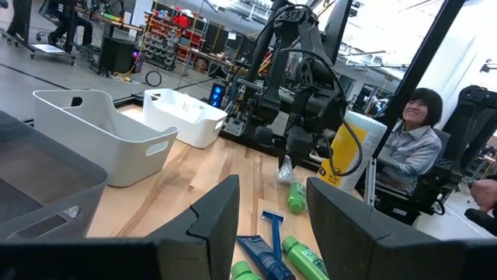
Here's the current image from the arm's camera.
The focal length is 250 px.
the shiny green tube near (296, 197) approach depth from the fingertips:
35.2 cm.
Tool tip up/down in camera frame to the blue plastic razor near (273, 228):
Down.
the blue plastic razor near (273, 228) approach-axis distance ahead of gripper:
25.3 cm.
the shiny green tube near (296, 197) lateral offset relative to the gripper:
Right: 8.2 cm.
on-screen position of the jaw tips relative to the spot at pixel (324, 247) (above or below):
Above.
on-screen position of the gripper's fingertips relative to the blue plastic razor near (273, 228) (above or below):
Above.
